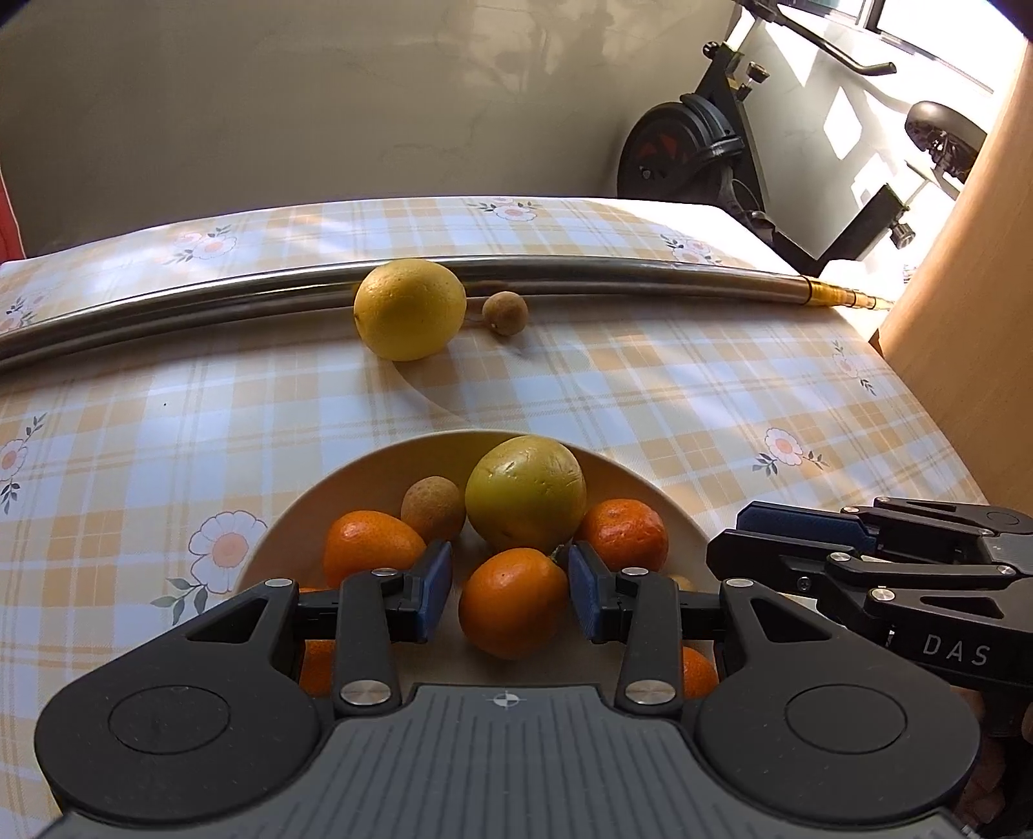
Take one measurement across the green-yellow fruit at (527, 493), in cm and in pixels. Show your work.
Real span: about 4.6 cm
Edges: (464, 491), (587, 495)
Apparent span = sqrt((587 - 464)^2 + (495 - 491)^2) = 123 px
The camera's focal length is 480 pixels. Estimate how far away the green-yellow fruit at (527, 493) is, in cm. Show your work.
Depth = focal length * real span / apparent span = 480 * 4.6 / 123 = 18.0 cm
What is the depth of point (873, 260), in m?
0.652
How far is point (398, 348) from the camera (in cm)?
24.3
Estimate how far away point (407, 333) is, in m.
0.237
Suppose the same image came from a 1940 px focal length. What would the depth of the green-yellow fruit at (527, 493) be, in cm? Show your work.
Depth = focal length * real span / apparent span = 1940 * 4.6 / 123 = 72.6 cm
